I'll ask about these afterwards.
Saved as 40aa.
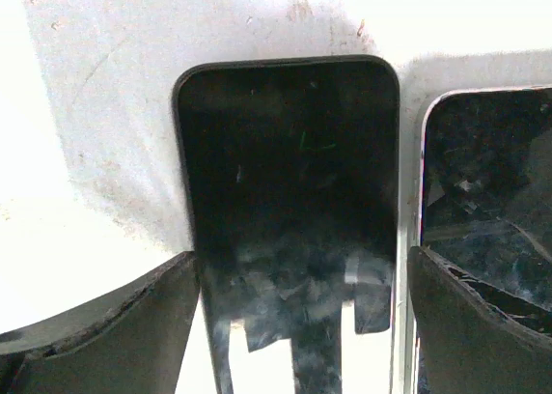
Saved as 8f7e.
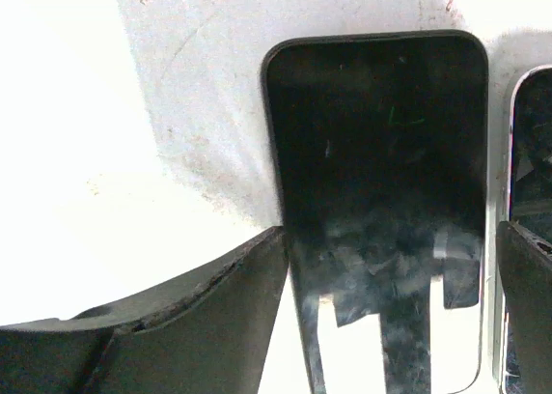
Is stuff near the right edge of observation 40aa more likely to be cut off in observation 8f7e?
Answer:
yes
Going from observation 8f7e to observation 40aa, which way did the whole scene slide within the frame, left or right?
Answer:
left
